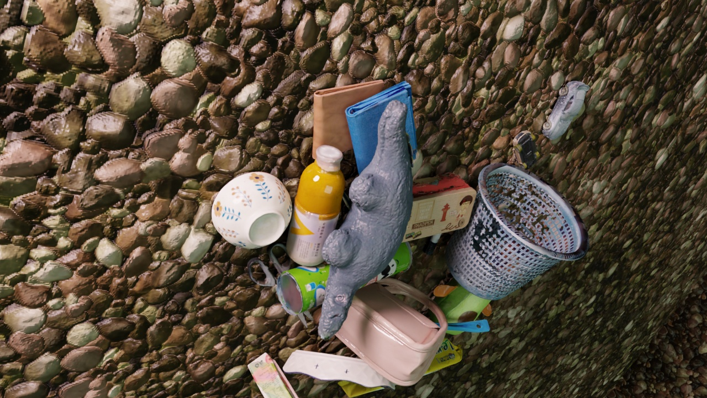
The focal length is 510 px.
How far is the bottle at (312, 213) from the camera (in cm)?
73.6
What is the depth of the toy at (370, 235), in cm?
73.6
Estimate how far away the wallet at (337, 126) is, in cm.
72.2
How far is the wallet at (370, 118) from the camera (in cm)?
74.2
